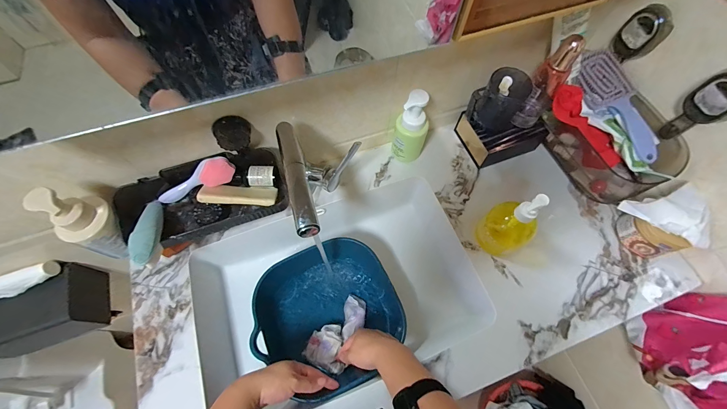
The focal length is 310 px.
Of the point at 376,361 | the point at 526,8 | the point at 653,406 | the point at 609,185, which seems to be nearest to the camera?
the point at 526,8

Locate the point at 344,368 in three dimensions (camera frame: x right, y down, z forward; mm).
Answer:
(-35, 305, 571)

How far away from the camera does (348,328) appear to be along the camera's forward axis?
60.9cm

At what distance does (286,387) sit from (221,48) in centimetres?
66.6

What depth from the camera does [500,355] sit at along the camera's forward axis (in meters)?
0.53

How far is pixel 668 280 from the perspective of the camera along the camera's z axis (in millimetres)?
595

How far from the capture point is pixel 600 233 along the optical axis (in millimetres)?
627

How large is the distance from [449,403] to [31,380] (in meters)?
1.21

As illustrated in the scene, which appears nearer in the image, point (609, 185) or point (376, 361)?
point (376, 361)

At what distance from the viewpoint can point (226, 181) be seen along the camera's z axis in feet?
1.80

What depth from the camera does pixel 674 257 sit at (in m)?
0.61

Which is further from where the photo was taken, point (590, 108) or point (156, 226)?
point (590, 108)

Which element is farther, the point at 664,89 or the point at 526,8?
the point at 664,89

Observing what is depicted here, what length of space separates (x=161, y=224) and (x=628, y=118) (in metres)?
0.85

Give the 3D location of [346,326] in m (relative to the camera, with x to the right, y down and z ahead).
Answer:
(-0.034, 0.243, 0.611)

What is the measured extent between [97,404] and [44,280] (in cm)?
82.2

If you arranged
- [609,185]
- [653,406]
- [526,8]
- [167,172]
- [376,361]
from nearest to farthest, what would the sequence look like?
[526,8] → [376,361] → [167,172] → [609,185] → [653,406]

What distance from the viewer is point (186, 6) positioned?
1.946ft

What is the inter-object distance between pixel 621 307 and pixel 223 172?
76.3 cm

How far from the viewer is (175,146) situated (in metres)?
0.52

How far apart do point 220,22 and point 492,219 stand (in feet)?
2.18

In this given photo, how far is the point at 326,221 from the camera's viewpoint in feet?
2.31

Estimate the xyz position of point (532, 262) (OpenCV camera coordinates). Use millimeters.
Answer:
(326, 112, 591)
